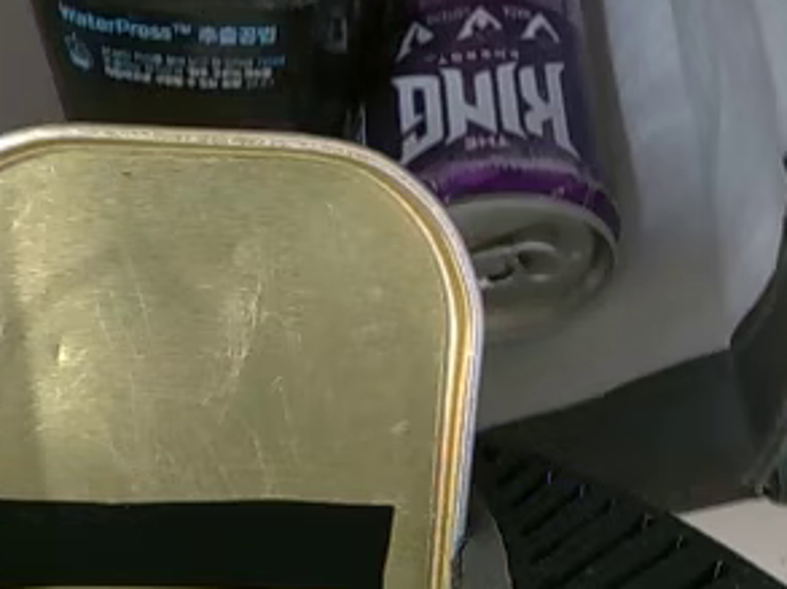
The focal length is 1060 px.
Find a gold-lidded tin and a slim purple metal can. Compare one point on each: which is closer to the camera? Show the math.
Gold-lidded tin: at (181, 359), depth ≈ 9.8 cm
Slim purple metal can: at (479, 60), depth ≈ 22.9 cm
Compare the depths: 9.8 < 22.9
Answer: gold-lidded tin
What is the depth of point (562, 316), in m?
0.245
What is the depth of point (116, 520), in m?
0.101
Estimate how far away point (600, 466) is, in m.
0.230
